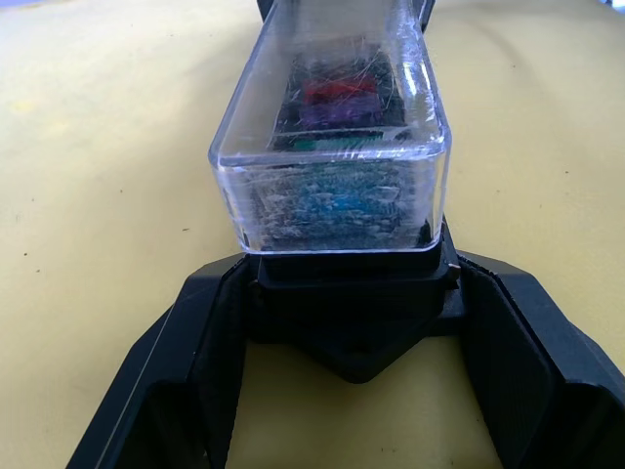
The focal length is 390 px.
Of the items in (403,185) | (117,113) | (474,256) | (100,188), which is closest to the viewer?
(403,185)

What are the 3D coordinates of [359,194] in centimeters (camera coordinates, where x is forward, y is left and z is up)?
(6.4, -0.8, 0.6)

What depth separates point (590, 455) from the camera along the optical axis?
5.6cm

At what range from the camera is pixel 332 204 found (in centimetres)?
6.6

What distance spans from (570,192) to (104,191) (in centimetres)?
16.0

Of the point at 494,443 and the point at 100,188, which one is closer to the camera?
the point at 494,443

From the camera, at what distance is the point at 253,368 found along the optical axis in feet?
0.29

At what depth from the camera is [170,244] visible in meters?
0.12

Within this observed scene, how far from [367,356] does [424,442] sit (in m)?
0.02

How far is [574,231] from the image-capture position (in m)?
0.10

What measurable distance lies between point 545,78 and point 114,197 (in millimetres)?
183

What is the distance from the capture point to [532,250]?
0.10 meters

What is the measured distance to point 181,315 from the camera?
0.07m

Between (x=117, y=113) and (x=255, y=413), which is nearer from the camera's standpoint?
(x=255, y=413)

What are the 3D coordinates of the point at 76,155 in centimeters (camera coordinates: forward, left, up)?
(16.6, 10.2, 3.3)

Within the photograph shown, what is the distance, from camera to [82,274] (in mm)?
116

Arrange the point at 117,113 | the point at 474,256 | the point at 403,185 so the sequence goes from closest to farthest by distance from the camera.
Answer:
the point at 403,185 → the point at 474,256 → the point at 117,113

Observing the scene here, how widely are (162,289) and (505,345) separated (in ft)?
0.28

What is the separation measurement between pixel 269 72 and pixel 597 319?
0.312 feet

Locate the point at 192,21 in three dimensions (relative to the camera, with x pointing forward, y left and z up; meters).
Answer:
(0.282, 0.087, 0.156)

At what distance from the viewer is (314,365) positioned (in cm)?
8.8
